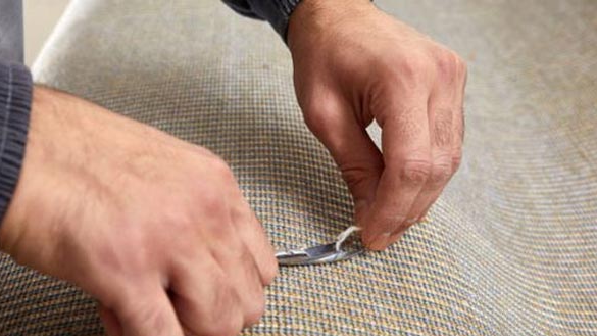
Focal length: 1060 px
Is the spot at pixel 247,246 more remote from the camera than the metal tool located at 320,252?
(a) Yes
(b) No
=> b
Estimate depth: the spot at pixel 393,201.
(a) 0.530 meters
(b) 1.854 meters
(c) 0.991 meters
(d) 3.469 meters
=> a
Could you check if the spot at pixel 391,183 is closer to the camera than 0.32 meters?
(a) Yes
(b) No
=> b
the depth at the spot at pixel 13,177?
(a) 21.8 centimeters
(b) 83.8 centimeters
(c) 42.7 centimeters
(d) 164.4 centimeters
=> c
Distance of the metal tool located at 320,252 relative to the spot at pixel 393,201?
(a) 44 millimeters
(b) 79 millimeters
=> a
